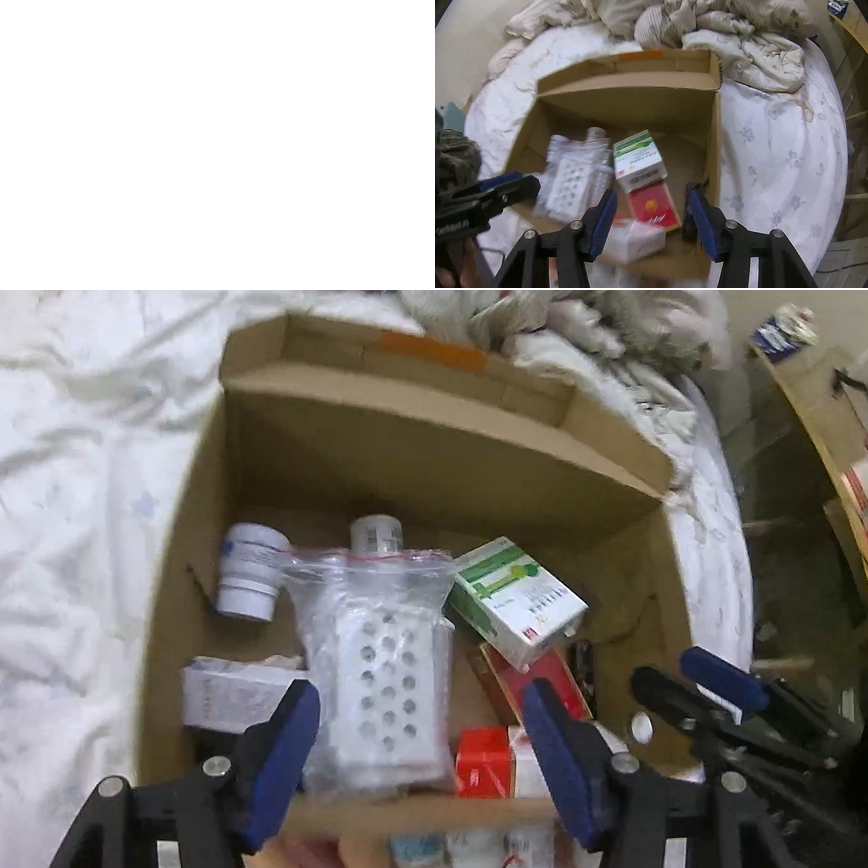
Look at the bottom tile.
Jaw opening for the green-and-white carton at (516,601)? Maybe 3.2 in.
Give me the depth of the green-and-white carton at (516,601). I'd say 9.1 in.
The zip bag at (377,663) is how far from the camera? About 7.4 in.
